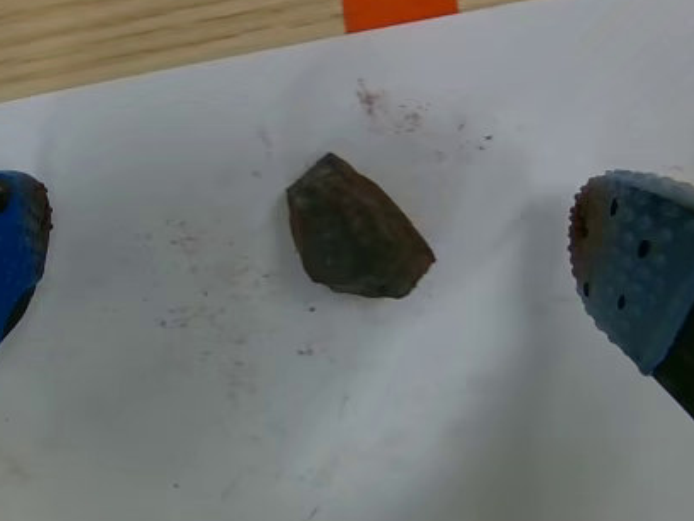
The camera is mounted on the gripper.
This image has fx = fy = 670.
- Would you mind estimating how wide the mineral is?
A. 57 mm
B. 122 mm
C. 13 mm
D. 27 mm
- D. 27 mm
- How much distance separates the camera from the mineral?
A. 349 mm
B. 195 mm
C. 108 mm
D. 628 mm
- C. 108 mm
